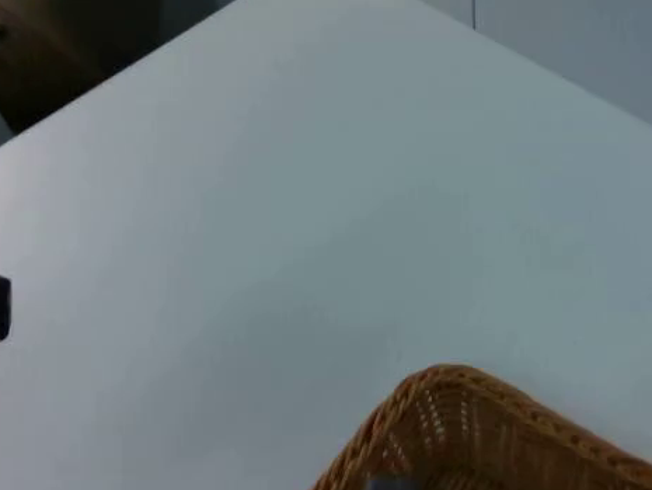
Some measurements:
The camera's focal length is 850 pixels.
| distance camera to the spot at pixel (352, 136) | 0.72 m |
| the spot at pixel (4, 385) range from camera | 0.61 m |
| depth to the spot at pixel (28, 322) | 0.65 m |
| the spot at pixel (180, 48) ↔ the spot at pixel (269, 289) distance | 0.31 m |
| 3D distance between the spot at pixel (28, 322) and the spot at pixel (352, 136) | 0.29 m |
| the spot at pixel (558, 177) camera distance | 0.65 m |
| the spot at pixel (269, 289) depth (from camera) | 0.63 m |
